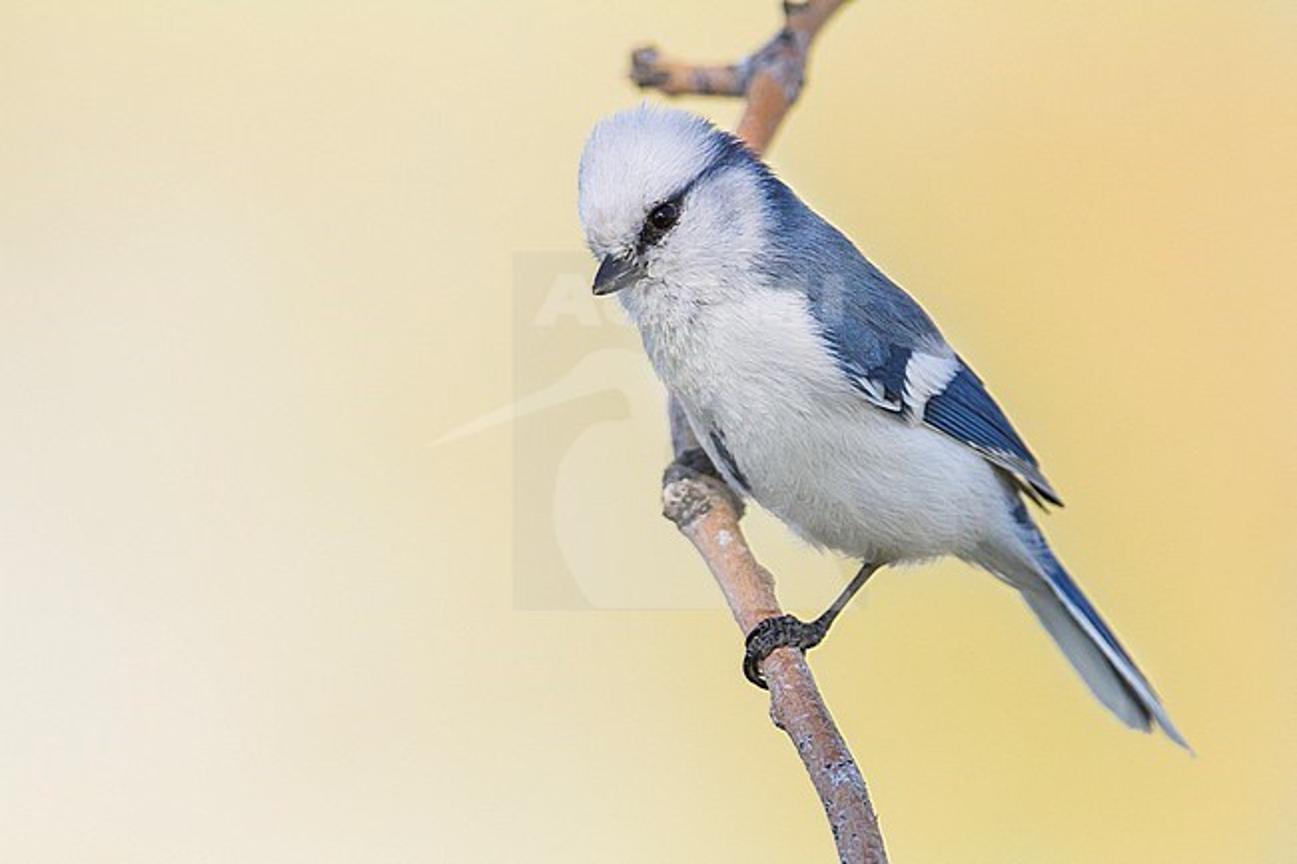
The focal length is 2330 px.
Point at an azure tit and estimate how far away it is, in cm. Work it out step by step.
Position in the image: (825, 382)
Edges: (591, 136), (1178, 741)
Apparent size = sqrt((1178 - 591)**2 + (741 - 136)**2) = 843 px
Actual size ~ 12.3 cm
Distance = focal length * actual size / apparent size = 2330 * 12.3 / 843 = 34.0 cm
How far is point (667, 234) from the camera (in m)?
0.330
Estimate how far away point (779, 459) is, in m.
0.338
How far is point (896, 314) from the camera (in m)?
0.351
